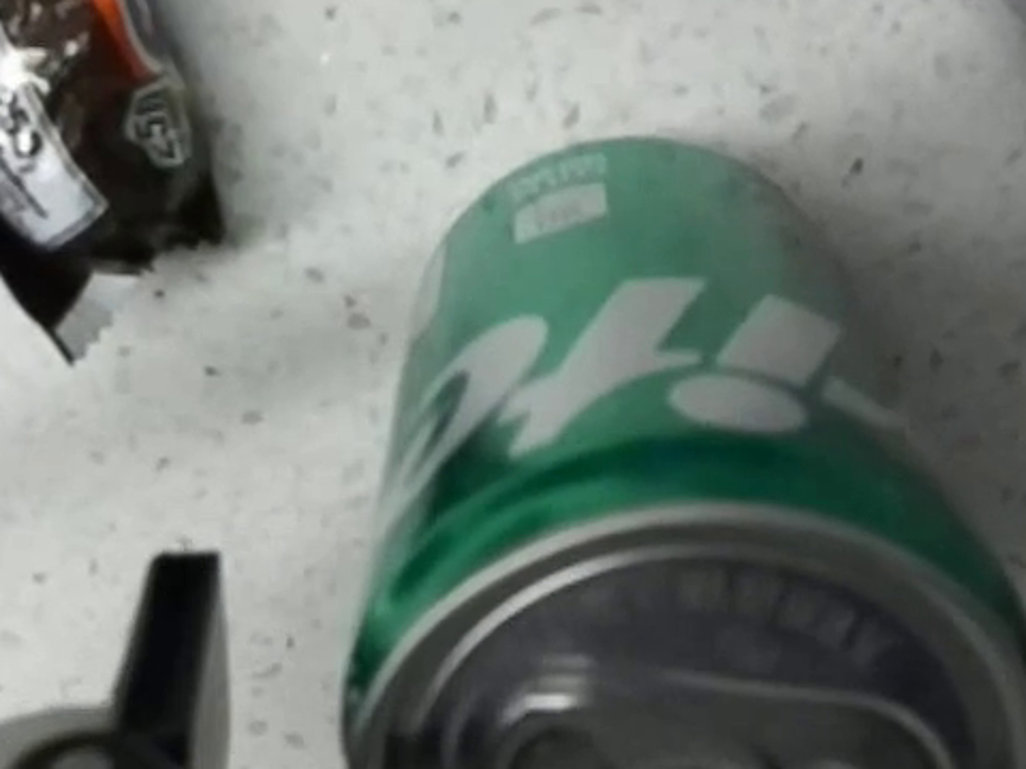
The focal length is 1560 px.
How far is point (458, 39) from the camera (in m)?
0.20
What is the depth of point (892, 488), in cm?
12.3
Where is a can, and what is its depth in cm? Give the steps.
Position in the image: (704, 733)
Edges: (372, 574), (966, 520)
Size in pixels = √((966 − 372)² + (574 − 520)²) = 596 px
True size ≈ 4.9 cm
Depth = focal length × true size ÷ size in pixels = 1560 × 4.9 ÷ 596 = 12.8 cm
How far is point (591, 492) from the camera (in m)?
0.12
